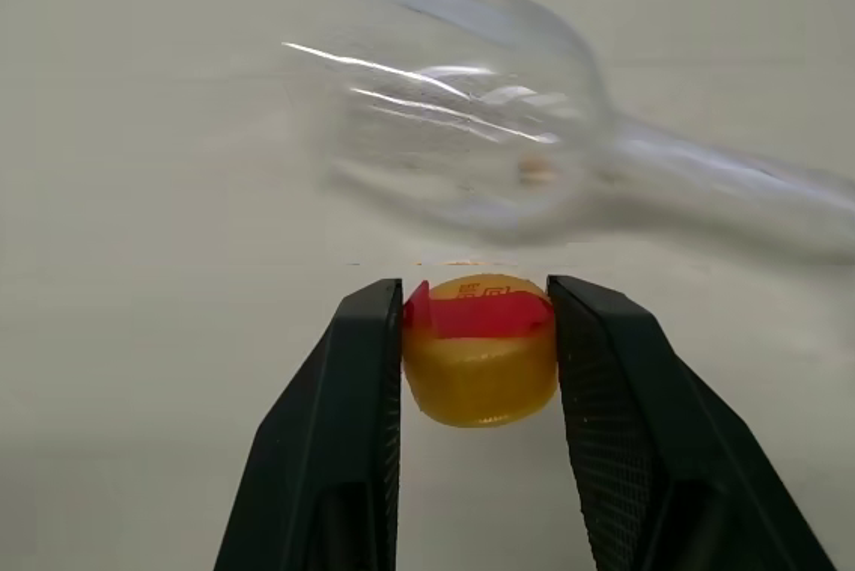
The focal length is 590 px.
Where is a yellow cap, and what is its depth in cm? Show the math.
Position in the image: (479, 369)
Edges: (476, 274), (482, 426)
Size in the image = √((482 − 476)² + (426 − 274)²) = 152 px
Physical size ≈ 2.4 cm
Distance = focal length × physical size / size in the image = 590 × 2.4 / 152 = 9.3 cm
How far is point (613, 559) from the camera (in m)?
0.069
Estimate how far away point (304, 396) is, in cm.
6.8
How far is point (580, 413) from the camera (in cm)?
8.2
